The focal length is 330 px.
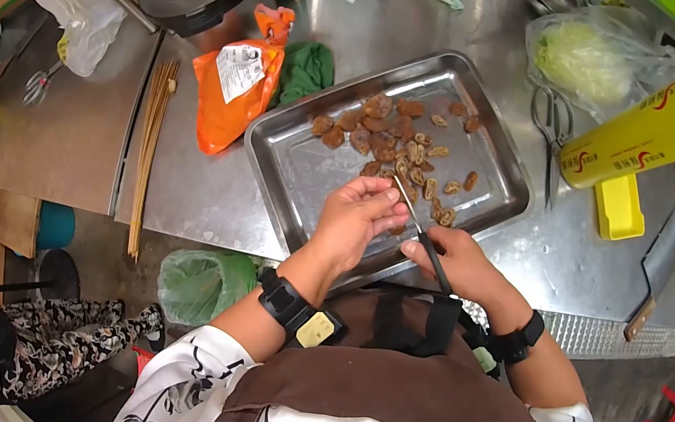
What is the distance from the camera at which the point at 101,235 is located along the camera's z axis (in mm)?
1359

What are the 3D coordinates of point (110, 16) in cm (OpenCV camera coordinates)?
(-50.6, -47.5, 52.0)

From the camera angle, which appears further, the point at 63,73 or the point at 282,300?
the point at 63,73

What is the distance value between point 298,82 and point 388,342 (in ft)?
1.322

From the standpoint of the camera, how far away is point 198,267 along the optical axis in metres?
1.217

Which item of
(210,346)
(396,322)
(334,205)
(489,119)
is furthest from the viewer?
(489,119)

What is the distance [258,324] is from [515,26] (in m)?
0.721

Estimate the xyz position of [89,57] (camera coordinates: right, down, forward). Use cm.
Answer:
(-56.6, -38.1, 53.8)

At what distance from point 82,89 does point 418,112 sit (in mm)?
779

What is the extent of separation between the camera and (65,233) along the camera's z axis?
52.68 inches

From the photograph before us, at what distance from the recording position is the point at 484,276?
12.57 inches

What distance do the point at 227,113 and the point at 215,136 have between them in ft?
0.173

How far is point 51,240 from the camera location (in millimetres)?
1322

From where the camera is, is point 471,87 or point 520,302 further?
point 471,87

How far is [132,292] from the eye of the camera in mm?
1330

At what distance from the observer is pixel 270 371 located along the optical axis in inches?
8.05

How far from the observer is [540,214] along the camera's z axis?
0.474 meters

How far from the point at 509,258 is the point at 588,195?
220mm

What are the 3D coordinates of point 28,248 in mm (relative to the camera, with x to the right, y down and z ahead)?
(-1439, 147, 1001)

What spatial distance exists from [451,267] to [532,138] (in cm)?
33.8

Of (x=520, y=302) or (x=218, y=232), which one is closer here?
(x=520, y=302)

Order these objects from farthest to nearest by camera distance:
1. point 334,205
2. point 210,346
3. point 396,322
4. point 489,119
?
1. point 489,119
2. point 334,205
3. point 396,322
4. point 210,346

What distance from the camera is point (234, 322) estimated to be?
30.8 centimetres
